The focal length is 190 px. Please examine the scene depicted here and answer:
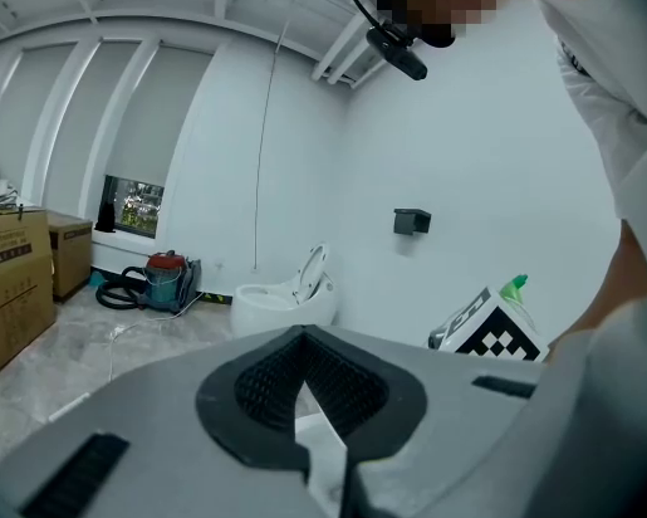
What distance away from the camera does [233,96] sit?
4.134 feet

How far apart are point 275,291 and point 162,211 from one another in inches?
47.50

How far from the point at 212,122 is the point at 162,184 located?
0.74 meters

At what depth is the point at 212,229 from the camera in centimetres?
149.9

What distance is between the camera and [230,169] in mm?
1440

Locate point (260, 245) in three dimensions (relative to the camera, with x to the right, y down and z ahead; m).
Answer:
(-0.590, -0.118, 1.716)

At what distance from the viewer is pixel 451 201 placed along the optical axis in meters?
0.82

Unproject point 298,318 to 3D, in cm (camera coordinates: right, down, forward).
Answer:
(-14.0, 34.7, 107.9)

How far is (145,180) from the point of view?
3.916 feet

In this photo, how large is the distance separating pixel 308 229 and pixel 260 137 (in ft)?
3.33

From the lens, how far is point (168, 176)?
1.21 metres

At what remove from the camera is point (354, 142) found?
1607 mm

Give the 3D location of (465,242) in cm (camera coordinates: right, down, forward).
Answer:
(63.6, -5.8, 75.8)

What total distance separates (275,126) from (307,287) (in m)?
1.53

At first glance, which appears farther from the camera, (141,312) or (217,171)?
(217,171)

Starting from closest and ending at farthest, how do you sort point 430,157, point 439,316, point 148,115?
point 439,316, point 430,157, point 148,115

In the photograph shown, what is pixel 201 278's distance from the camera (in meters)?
1.55

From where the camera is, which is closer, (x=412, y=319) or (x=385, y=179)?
(x=412, y=319)

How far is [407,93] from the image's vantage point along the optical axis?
104.3 centimetres

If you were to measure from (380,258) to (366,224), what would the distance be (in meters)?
0.30

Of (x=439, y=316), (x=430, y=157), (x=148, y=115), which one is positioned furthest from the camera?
(x=148, y=115)

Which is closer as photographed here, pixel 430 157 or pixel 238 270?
pixel 430 157

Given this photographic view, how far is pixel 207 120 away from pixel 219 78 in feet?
1.57
